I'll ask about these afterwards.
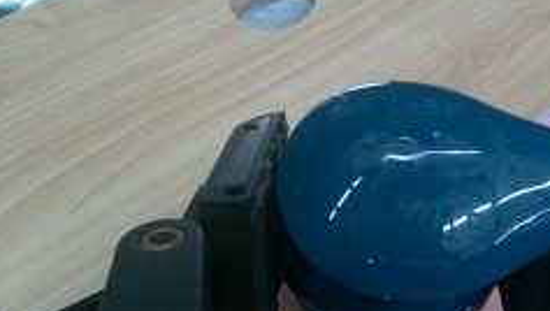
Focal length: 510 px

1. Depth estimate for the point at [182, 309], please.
approximately 6.1 cm
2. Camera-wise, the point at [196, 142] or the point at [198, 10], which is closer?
the point at [196, 142]
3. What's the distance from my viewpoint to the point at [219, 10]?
approximately 29.7 cm
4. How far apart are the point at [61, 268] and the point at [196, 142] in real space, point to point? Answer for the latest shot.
approximately 7.9 cm
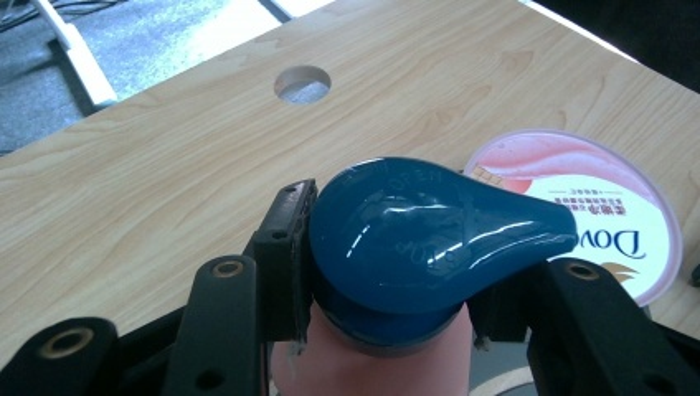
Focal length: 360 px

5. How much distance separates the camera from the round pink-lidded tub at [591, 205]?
approximately 16.3 cm
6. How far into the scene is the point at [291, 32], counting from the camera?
approximately 35.2 cm
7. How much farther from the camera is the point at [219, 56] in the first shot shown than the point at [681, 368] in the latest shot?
23.0 cm
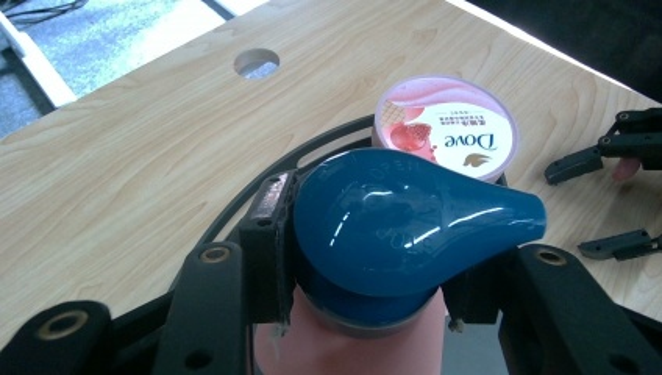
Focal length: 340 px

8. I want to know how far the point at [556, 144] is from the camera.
approximately 31.2 cm
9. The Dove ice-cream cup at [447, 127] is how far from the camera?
approximately 22.6 cm
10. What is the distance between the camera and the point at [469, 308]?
approximately 8.3 cm
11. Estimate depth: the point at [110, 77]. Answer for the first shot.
approximately 27.9 cm
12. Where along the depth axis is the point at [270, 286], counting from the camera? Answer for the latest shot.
approximately 7.8 cm
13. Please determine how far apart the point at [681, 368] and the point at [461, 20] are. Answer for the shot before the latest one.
approximately 37.6 cm
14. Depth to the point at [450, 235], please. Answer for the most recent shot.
approximately 7.3 cm
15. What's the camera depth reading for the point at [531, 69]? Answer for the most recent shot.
approximately 36.7 cm
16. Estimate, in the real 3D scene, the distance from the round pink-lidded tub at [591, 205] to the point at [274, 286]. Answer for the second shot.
approximately 15.4 cm
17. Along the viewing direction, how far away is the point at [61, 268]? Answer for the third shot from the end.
approximately 22.7 cm
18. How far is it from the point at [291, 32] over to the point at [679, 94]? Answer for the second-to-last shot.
approximately 34.9 cm
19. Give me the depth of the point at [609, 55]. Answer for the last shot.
approximately 98.7 cm
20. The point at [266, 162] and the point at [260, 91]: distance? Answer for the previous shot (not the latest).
approximately 7.8 cm
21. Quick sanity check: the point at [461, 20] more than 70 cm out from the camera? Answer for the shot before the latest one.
no
